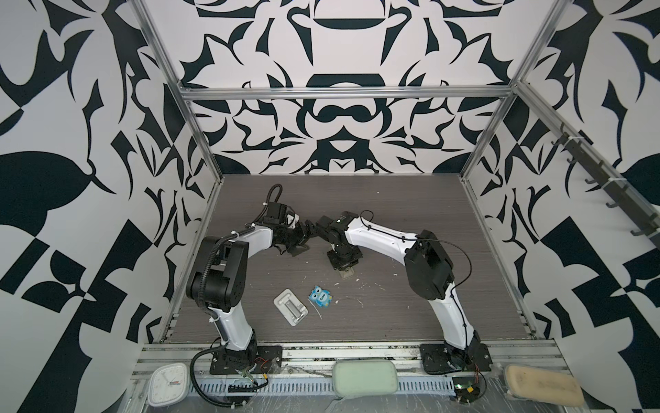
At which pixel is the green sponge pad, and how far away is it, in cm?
(350, 378), 68.9 cm
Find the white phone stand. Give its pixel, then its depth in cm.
(291, 307), 82.9 cm
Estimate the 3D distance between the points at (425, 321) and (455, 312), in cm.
24.8
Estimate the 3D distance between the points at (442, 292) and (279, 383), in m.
0.51
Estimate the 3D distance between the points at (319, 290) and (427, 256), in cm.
41.0
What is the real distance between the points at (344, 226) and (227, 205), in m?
0.73
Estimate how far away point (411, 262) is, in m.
0.52
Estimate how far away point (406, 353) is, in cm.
76.7
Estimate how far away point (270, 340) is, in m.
0.79
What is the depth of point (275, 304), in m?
0.85
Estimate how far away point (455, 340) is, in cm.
63.3
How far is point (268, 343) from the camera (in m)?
0.79
